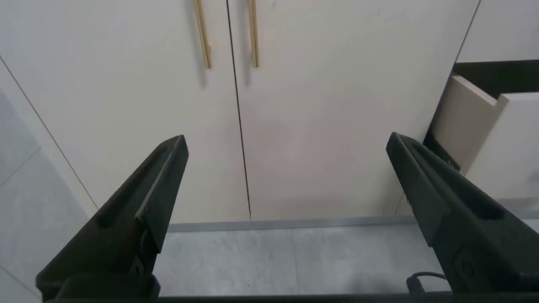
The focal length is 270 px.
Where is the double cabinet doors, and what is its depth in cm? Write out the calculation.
Location: (244, 109)
Opposite edges: (36, 111), (434, 111)
Size in the image = 434 − 36 = 398 px
Actual size ≈ 78.1 cm
Distance from the camera = focal length × actual size / size in the image = 270 × 78.1 / 398 = 53.0 cm
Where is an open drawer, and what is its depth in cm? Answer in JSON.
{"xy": [480, 109], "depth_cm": 44.6}
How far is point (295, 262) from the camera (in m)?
0.760
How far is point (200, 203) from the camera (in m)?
0.689
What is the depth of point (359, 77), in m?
0.500
